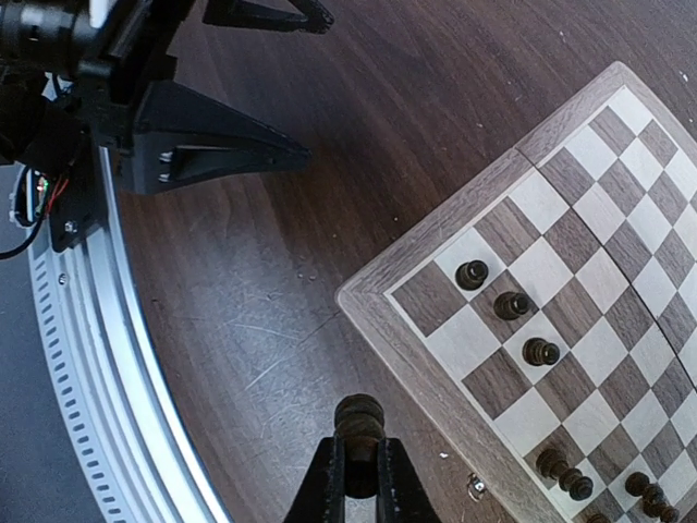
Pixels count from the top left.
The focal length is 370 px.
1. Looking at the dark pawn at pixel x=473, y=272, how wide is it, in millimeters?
18 millimeters.
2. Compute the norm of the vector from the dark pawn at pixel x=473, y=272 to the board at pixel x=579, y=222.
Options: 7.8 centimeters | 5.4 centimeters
7.8 centimeters
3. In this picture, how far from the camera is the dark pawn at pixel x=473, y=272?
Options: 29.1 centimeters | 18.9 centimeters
18.9 centimeters
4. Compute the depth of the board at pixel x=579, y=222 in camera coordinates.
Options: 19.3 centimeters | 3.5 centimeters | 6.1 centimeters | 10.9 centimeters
19.3 centimeters
